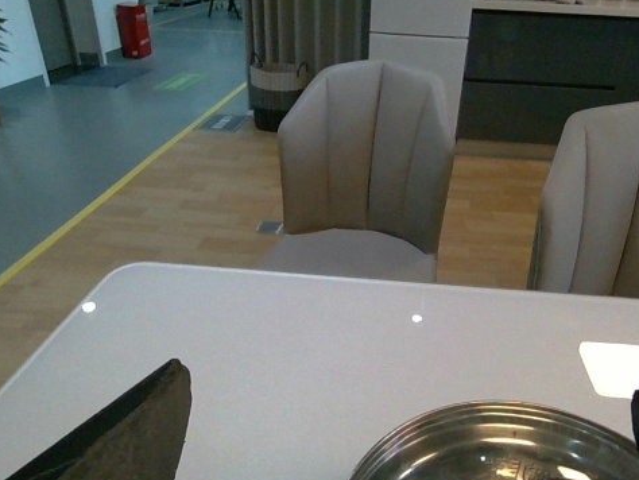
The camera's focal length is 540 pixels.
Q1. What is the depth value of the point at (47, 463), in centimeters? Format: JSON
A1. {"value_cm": 7.2}

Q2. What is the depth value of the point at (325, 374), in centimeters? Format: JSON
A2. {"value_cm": 62.0}

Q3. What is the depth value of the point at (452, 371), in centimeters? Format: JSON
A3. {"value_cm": 61.6}

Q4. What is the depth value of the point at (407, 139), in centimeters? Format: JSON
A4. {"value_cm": 138.6}

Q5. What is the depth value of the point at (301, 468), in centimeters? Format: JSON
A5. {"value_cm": 49.9}

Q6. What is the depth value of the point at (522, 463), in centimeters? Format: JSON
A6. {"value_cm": 35.6}

